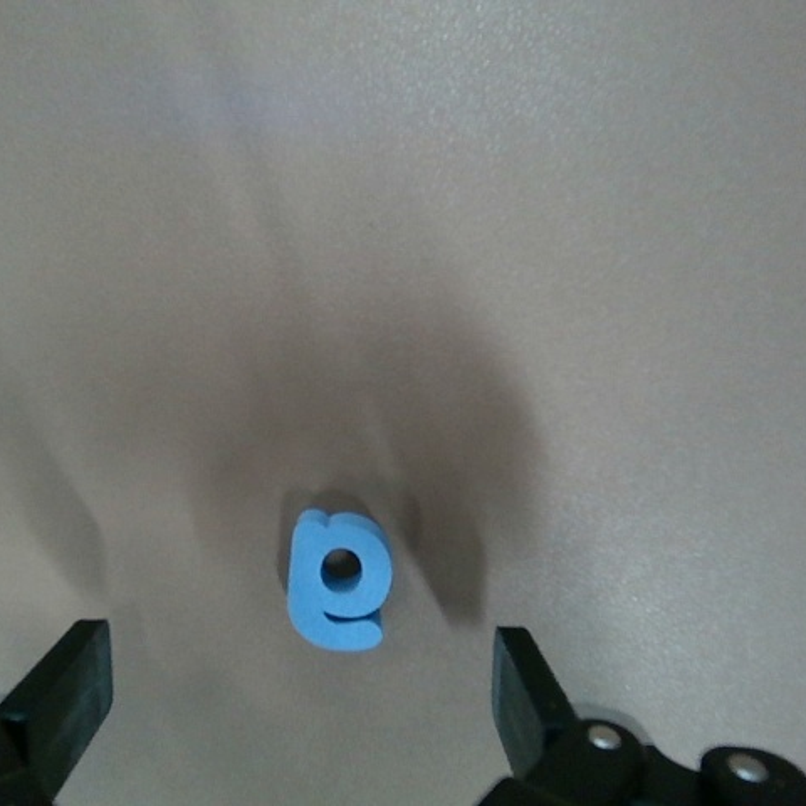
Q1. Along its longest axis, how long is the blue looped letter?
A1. 0.034 m

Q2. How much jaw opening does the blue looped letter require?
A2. 0.024 m

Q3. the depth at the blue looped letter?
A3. 0.151 m

